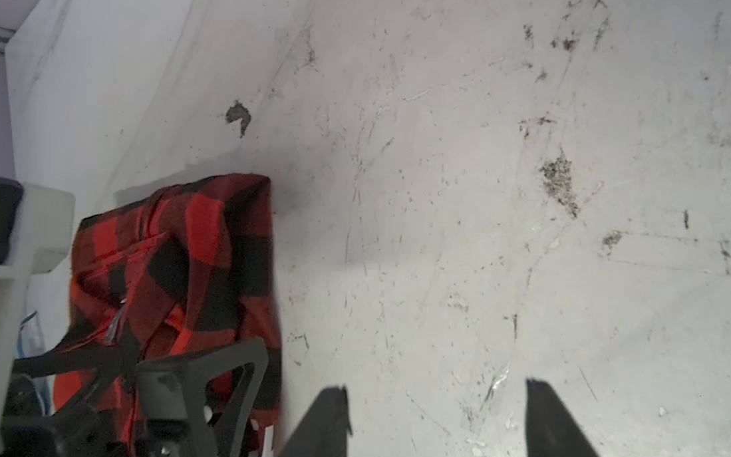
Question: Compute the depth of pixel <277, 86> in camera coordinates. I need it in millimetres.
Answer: 329

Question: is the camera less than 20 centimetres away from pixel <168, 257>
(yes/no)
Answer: No.

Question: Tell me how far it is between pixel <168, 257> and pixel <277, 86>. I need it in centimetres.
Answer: 13.5

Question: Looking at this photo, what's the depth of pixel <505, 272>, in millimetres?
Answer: 227

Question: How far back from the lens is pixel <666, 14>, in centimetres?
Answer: 16.3

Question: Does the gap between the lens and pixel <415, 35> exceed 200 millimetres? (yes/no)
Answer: Yes.

